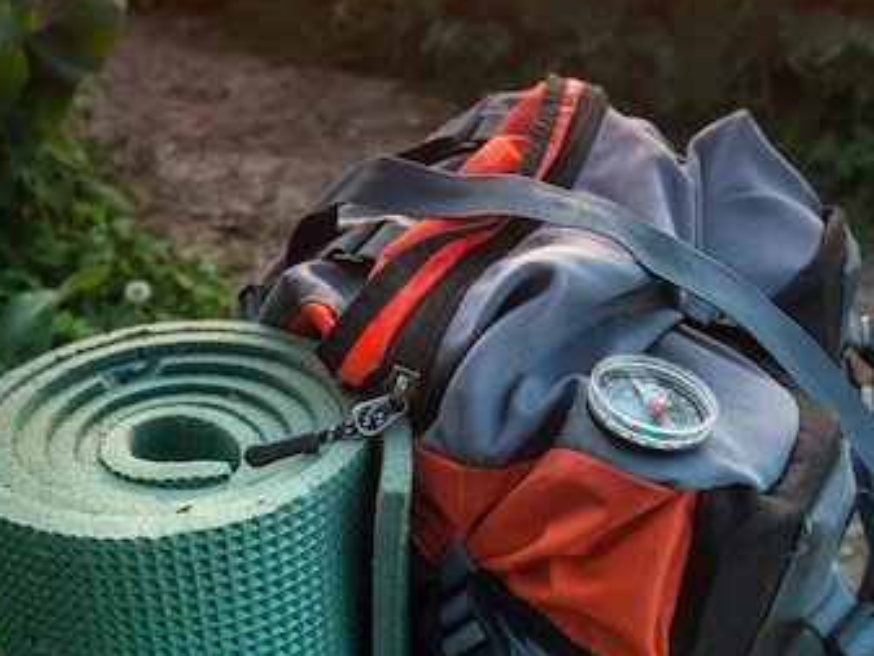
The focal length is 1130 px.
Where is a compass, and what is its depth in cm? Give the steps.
Position in the image: (652, 403)
Endpoints: (590, 379), (714, 423)
Size in the image = √((714 - 590)² + (423 - 379)²) = 132 px
Physical size ≈ 5.0 cm
Depth = focal length · physical size / size in the image = 1130 · 5.0 / 132 = 42.8 cm
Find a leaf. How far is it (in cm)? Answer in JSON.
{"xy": [76, 37], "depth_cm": 109.8}
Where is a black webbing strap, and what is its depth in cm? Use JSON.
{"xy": [641, 245], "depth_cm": 46.1}
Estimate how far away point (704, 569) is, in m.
0.41
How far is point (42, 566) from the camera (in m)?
0.38
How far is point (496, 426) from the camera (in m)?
0.43
